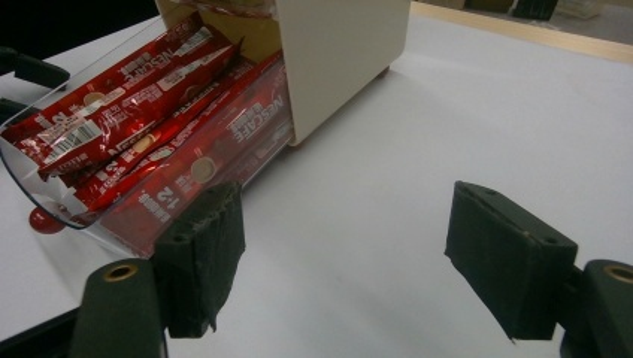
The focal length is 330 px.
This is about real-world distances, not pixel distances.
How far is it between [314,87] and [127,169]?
0.124 meters

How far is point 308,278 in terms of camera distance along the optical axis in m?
0.179

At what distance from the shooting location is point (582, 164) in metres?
0.220

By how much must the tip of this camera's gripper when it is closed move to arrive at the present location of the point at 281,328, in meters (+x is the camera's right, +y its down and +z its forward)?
(-0.026, 0.069, 0.050)

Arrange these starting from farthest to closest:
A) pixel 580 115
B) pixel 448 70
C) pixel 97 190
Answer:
1. pixel 448 70
2. pixel 580 115
3. pixel 97 190

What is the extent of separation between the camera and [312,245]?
193 mm

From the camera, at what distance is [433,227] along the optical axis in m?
0.195

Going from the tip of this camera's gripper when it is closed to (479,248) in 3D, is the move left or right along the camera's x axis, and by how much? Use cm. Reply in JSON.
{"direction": "right", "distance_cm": 3.3}

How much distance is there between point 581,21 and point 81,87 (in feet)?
7.654

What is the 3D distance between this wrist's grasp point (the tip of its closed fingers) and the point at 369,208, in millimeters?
100

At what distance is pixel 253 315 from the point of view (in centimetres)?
16.8

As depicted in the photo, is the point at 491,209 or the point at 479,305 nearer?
the point at 491,209

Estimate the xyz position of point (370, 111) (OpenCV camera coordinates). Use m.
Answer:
(0.047, -0.057, 0.275)

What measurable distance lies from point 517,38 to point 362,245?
33.3cm

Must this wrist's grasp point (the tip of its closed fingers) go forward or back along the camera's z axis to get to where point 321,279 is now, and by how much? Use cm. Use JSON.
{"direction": "forward", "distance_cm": 6.6}

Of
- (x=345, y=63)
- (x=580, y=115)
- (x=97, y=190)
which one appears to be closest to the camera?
(x=97, y=190)

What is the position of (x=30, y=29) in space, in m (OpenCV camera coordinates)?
(-0.397, -0.209, 0.450)

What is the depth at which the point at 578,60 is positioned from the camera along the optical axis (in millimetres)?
307

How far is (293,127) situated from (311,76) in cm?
3.4

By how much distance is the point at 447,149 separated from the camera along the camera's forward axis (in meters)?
0.238

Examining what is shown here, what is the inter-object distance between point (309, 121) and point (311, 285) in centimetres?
10.9

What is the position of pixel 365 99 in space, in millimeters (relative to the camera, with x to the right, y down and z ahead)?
(44, -71, 288)

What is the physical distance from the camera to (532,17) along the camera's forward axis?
1.809 metres

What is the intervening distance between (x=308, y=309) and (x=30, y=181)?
16.2cm

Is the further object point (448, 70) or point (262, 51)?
point (448, 70)

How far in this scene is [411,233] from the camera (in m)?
0.193

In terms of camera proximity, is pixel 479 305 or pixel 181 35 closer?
pixel 479 305
